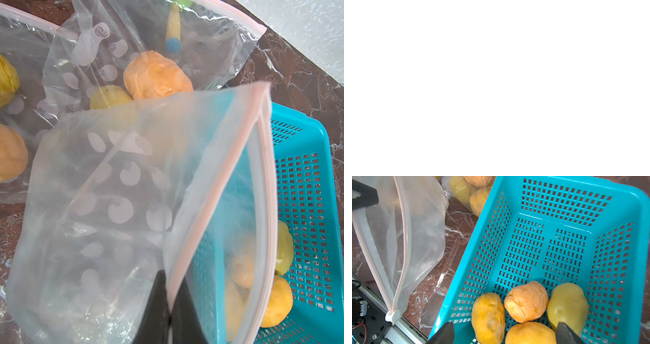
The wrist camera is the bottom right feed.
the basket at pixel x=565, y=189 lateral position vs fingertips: Right: 12 cm
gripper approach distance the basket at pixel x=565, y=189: 22 cm
